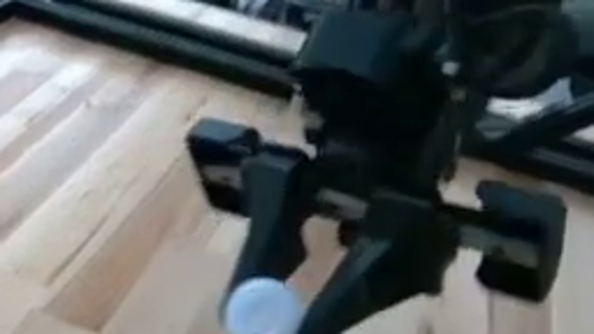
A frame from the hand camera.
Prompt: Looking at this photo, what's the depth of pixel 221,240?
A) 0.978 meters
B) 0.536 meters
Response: B) 0.536 meters

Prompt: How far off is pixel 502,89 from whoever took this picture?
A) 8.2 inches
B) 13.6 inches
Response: B) 13.6 inches

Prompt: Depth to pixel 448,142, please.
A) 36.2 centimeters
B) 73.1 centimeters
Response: A) 36.2 centimeters

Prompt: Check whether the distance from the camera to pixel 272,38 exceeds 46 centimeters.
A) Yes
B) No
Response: A) Yes

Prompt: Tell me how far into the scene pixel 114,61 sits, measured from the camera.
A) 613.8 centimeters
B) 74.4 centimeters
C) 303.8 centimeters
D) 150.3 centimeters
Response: B) 74.4 centimeters

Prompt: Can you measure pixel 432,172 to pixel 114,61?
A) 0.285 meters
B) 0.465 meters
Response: B) 0.465 meters

